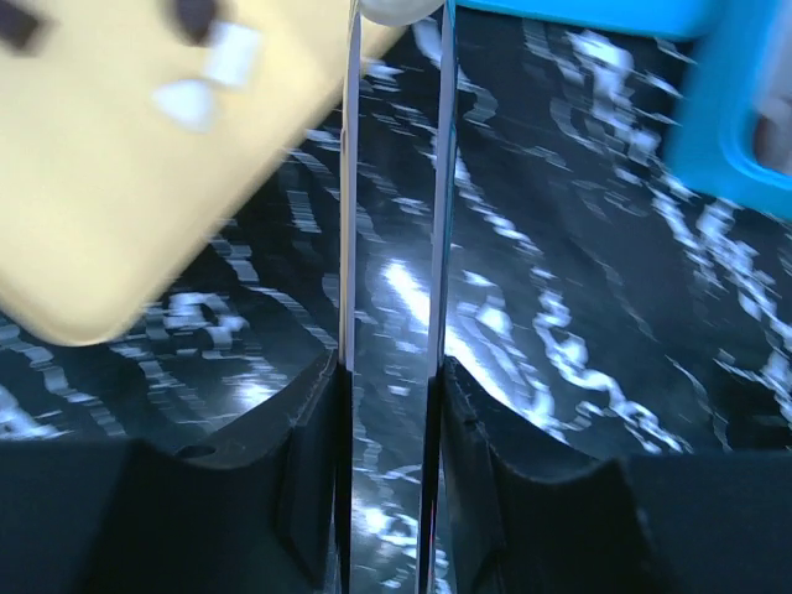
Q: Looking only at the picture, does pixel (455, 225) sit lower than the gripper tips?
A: no
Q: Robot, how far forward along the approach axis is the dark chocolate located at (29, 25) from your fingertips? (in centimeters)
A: approx. 21.0 centimeters
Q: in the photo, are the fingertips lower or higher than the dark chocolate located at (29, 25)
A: lower
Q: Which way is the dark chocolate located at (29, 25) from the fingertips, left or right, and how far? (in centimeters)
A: left 20.7 centimeters
